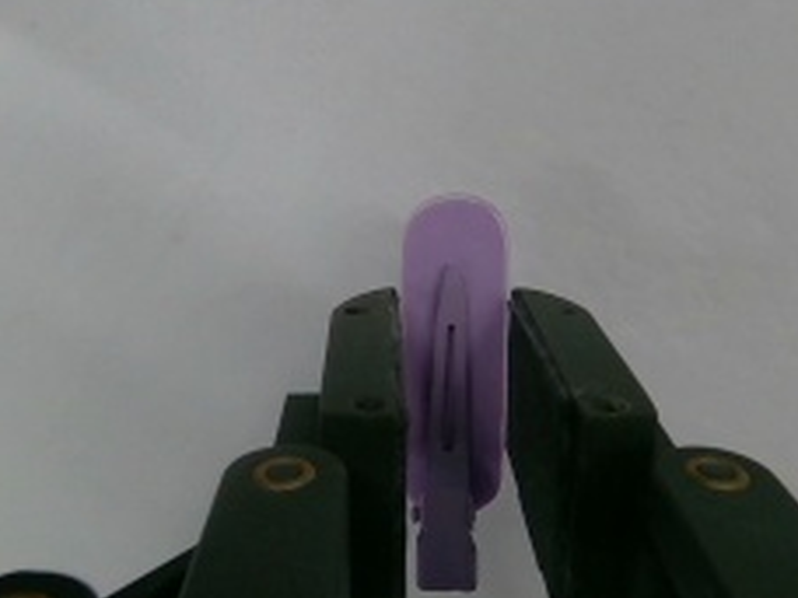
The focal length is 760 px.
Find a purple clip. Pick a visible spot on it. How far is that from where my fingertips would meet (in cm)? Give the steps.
Where the fingertips would meet: pixel (454, 358), depth ≈ 11.2 cm
Purple clip: pixel (453, 271), depth ≈ 9.1 cm
Forward = object depth − fingertip depth = 9.1 − 11.2 = -2.1 cm
Right of the fingertips ≈ -0.2 cm
Down from the fingertips ≈ -1.2 cm
Total distance = √(forward² + right² + down²) = √((-2.1)² + (-0.2)² + (-1.2)²) = 2.4 cm
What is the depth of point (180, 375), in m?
0.139
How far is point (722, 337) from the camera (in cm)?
13.0
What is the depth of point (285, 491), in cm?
6.8
